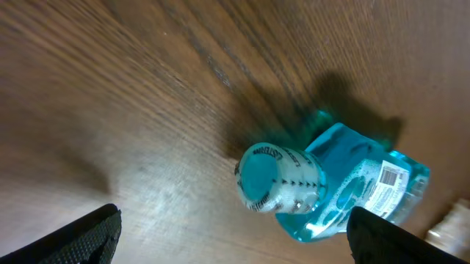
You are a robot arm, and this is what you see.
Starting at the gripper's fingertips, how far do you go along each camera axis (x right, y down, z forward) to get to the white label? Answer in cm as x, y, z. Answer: (9.9, 0.2, 5.4)
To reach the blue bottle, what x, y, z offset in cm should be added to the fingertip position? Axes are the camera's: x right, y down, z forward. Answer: (3.5, -1.0, 1.5)
